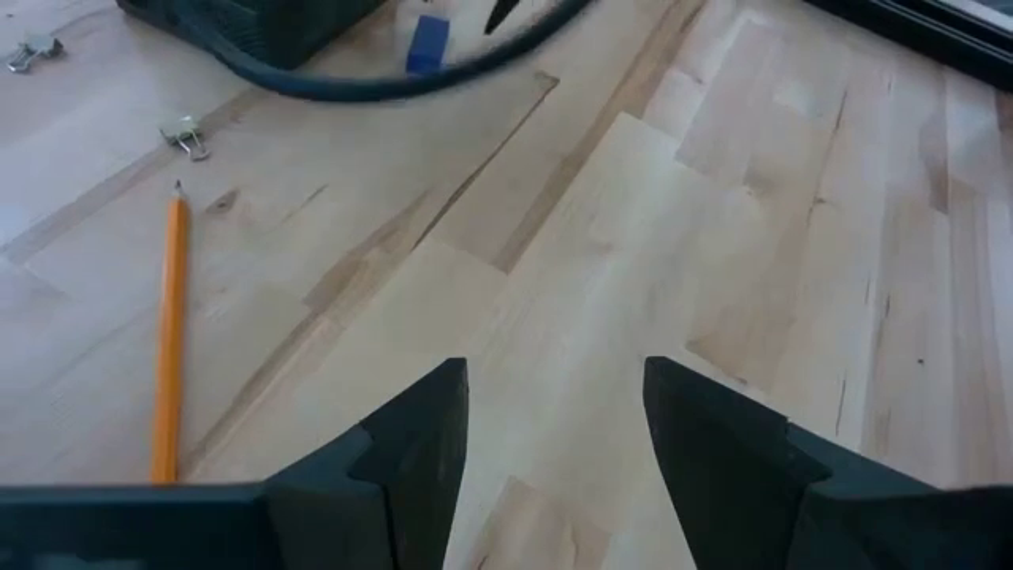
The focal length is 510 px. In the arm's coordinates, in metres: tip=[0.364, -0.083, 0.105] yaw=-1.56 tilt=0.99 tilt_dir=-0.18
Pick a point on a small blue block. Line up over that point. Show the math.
Small blue block: pixel (431, 38)
Going straight down, the gripper lands at: (471, 486)
Error right in the picture ≈ -0.040 m
Error up in the picture ≈ 0.267 m
Picture right, in the arm's axes = (cos(yaw), sin(yaw)) = (cos(-1.56), sin(-1.56)) = (0.011, -1.000)
Picture up, in the arm's axes = (-sin(yaw), cos(yaw)) = (1.000, 0.011)
Move = error right × picture right + error up × picture up = -0.040 × (0.011, -1.000) + 0.267 × (1.000, 0.011) = (0.267, 0.043) m
New position = tip + move = (0.364, -0.083) + (0.267, 0.043) = (0.631, -0.040) m
Length of the move = √(0.267² + 0.043²) = 0.270 m
Lined up before the move (within 0.02 m)? 0.270 ≥ 0.02, so no
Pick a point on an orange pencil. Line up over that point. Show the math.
Orange pencil: pixel (174, 271)
Going straight down, the gripper lands at: (471, 486)
Error right in the picture ≈ -0.122 m
Error up in the picture ≈ 0.074 m
Picture right, in the arm's axes = (cos(yaw), sin(yaw)) = (cos(-1.56), sin(-1.56)) = (0.011, -1.000)
Picture up, in the arm's axes = (-sin(yaw), cos(yaw)) = (1.000, 0.011)
Move = error right × picture right + error up × picture up = -0.122 × (0.011, -1.000) + 0.074 × (1.000, 0.011) = (0.073, 0.123) m
New position = tip + move = (0.364, -0.083) + (0.073, 0.123) = (0.437, 0.040) m
Length of the move = √(0.073² + 0.123²) = 0.143 m
Lined up before the move (within 0.02 m)? 0.143 ≥ 0.02, so no
